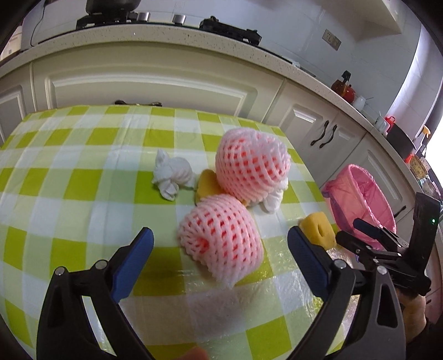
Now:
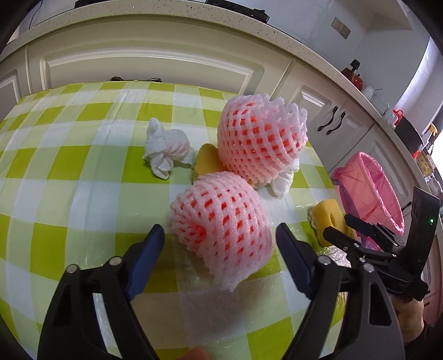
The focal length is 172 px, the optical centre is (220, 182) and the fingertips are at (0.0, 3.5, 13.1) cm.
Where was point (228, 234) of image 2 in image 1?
[225, 244]
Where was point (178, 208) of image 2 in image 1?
[186, 226]
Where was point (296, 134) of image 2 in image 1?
[278, 164]
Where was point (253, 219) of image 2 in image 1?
[245, 233]
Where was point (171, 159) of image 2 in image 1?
[177, 184]
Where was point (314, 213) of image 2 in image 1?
[303, 225]
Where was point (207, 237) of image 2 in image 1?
[210, 248]
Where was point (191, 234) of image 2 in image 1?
[196, 246]
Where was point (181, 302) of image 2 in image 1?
[188, 303]
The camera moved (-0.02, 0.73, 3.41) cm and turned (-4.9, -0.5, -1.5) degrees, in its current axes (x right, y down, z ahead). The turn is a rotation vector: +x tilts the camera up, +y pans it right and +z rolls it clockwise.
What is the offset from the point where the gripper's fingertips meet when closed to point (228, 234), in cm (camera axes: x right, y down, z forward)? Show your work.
In image 1: (225, 244)
Lens distortion: small
Corrected for the turn = (225, 244) rotated by (4.9, 0.5, 1.5) degrees = (225, 228)
Disparity in y = 228 - 234 = -6 px, too small to triangulate
Depth by eye: about 10.6 cm
Right of the camera = (x - centre x) * depth / focal length = (228 - 220) * 10.6 / 172 = 0.5 cm
Down from the camera = (y - centre y) * depth / focal length = (234 - 182) * 10.6 / 172 = 3.2 cm
Offset = (right, down, depth) - fingertips = (0.5, 3.2, 10.6) - (0.0, 3.5, 13.1) = (0.5, -0.3, -2.5) cm
Would closing now pinch that exact spot? yes
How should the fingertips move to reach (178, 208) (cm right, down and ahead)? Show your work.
In image 1: (186, 226)
Lens distortion: small
Corrected for the turn = (186, 226) rotated by (4.9, 0.5, 1.5) degrees = (187, 210)
Disparity in x = 187 - 178 = 9 px, too small to triangulate
Depth by eye: about 11.8 cm
Right of the camera: about -3.0 cm
Down from the camera: about 1.9 cm
Offset = (right, down, depth) - fingertips = (-3.0, 1.9, 11.8) - (0.0, 3.5, 13.1) = (-3.0, -1.6, -1.3) cm
Would closing now pinch that exact spot? no
